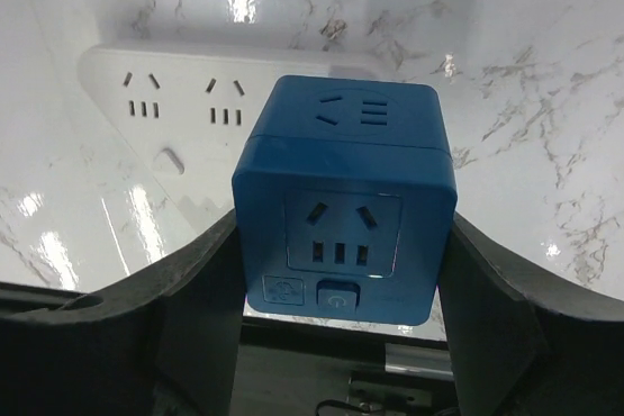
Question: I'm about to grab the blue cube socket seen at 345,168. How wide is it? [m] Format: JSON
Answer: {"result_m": 0.058}

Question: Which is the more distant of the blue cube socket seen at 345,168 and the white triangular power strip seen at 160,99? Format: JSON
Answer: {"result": "white triangular power strip"}

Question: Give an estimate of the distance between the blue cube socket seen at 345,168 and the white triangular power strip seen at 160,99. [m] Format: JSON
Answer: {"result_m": 0.134}

